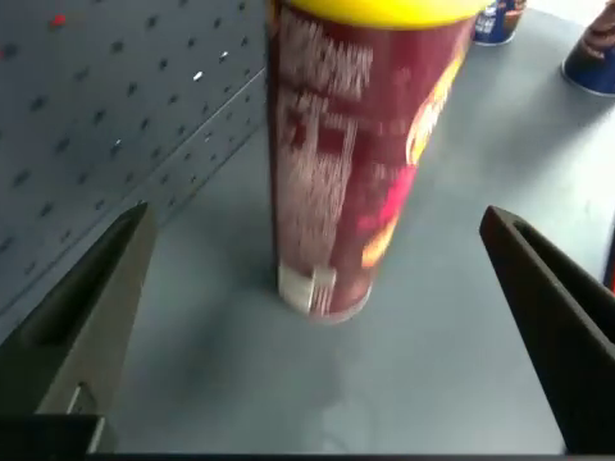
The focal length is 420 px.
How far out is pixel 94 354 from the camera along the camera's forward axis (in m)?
0.08

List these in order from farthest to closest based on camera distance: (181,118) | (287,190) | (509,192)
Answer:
1. (509,192)
2. (181,118)
3. (287,190)

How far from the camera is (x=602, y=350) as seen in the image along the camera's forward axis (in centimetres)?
7.8

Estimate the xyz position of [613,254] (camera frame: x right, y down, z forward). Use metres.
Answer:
(0.215, 0.017, 0.304)

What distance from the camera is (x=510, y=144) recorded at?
364mm

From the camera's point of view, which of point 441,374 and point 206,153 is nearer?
point 441,374

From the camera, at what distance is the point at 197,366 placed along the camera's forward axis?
9.81 inches

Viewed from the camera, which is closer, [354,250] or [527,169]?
[354,250]

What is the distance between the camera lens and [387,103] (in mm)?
135

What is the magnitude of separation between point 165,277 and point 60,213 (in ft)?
0.27

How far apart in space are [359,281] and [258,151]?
170 millimetres

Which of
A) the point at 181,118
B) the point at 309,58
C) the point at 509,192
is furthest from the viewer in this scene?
the point at 509,192

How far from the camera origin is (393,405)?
0.787ft

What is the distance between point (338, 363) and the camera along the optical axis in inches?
9.96

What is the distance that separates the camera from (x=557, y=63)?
0.43m

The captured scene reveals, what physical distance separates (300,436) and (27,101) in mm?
214

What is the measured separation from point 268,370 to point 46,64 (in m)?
0.20

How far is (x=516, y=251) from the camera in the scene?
10.7 cm

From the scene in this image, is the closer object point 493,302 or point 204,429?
point 204,429

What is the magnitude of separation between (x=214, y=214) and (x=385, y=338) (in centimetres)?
15.1

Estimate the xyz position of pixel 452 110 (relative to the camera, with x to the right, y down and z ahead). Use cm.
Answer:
(13.1, -10.9, 39.0)

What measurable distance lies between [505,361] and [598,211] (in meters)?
0.15

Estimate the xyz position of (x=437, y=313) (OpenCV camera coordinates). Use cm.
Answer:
(8.3, 5.4, 27.3)
